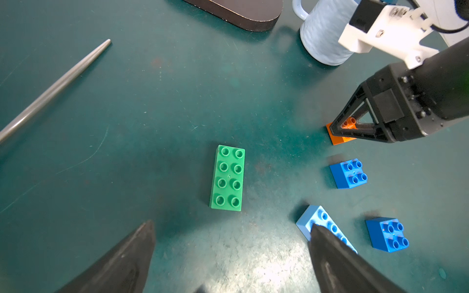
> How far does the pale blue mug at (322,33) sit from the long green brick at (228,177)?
Estimated: 10.1 inches.
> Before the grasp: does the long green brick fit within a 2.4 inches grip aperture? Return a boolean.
True
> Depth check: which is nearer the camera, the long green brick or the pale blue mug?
The long green brick, it seems.
